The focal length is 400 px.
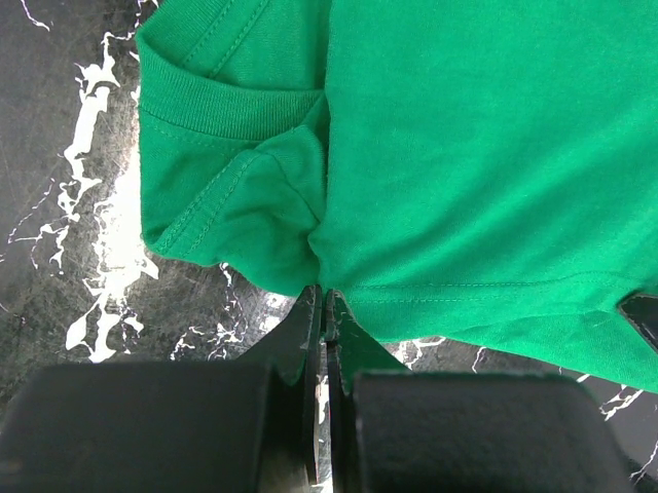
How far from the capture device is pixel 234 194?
0.132 meters

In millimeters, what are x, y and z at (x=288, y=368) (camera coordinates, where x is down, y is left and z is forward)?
(23, 8, 77)

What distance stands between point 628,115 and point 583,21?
0.042m

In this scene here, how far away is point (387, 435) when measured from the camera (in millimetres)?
38

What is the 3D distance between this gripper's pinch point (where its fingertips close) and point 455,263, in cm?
5.7

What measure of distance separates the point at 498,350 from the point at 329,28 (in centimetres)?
16.6

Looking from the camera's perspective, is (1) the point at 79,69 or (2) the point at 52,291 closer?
(1) the point at 79,69

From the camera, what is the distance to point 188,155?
0.456ft

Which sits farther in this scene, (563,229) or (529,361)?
(529,361)

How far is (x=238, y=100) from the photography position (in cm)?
13.6

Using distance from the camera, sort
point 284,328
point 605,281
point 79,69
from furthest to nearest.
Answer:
point 605,281, point 79,69, point 284,328

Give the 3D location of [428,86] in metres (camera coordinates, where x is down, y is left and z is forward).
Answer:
(-0.059, -0.035, 0.144)

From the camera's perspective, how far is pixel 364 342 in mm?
94

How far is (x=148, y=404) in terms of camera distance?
3.3cm

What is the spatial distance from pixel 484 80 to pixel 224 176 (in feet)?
0.333

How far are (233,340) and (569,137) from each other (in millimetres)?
165

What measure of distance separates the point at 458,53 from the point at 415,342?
12.8cm

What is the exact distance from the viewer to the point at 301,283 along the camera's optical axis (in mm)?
157

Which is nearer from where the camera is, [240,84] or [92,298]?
[240,84]

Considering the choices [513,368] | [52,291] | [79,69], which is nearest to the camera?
[79,69]

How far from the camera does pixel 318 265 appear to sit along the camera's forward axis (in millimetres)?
158

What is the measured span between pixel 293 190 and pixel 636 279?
0.168 meters

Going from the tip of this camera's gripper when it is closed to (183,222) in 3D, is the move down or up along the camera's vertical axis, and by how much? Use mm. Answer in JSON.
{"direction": "up", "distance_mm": 29}

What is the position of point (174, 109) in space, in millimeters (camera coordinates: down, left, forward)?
(-47, 52, 132)

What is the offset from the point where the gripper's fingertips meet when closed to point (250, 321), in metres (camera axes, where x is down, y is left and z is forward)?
(0.012, 0.033, 0.028)

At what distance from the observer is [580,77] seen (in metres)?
0.155

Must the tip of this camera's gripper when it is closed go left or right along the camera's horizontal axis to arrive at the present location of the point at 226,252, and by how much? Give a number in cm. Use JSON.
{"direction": "left", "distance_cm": 3.5}
